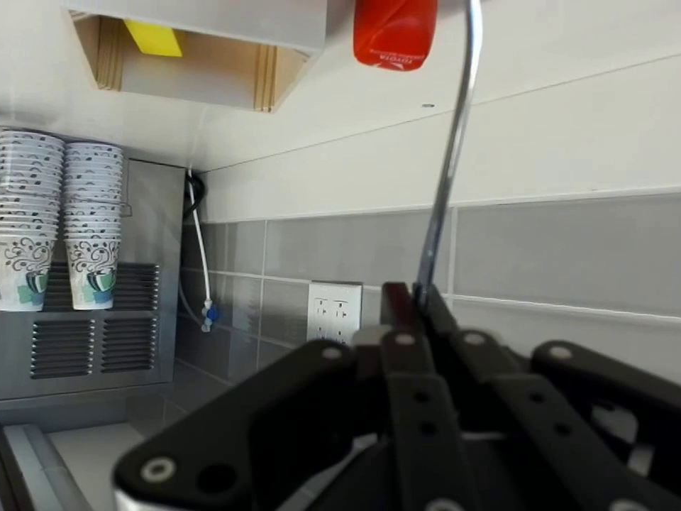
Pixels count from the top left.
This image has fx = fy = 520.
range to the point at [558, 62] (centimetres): 45.2
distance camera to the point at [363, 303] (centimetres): 72.0
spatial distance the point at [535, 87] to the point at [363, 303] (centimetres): 34.5
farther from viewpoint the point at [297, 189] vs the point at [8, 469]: point at [8, 469]
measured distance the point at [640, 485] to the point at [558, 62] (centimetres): 44.6
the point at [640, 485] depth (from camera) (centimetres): 7.7
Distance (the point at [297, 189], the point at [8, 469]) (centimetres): 84.3
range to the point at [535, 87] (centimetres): 51.4
